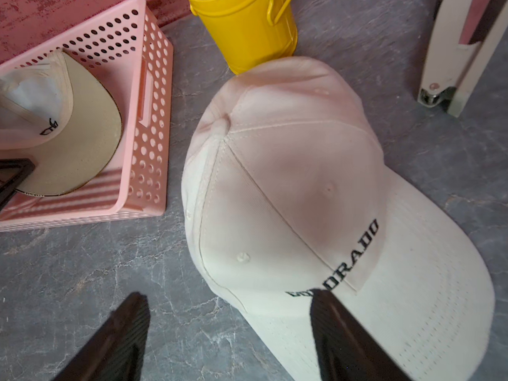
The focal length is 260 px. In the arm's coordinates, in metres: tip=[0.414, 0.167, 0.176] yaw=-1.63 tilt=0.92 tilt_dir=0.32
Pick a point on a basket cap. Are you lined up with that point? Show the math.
Basket cap: at (77, 134)
Going straight down, the gripper lands at: (282, 290)
Error right in the picture ~ -0.290 m
Error up in the picture ~ 0.174 m
Picture right, in the arm's axes = (cos(yaw), sin(yaw)) = (cos(-1.63), sin(-1.63)) = (-0.059, -0.998)
Picture up, in the arm's axes = (-sin(yaw), cos(yaw)) = (0.998, -0.059)
Move = error right * picture right + error up * picture up = -0.290 * (-0.059, -0.998) + 0.174 * (0.998, -0.059) = (0.191, 0.279) m
Goal = tip + move = (0.414, 0.167) + (0.191, 0.279) = (0.605, 0.446) m
Length of the move = sqrt(0.191**2 + 0.279**2) = 0.338 m
Lined up (within 0.02 m)? 0.338 >= 0.02, so no
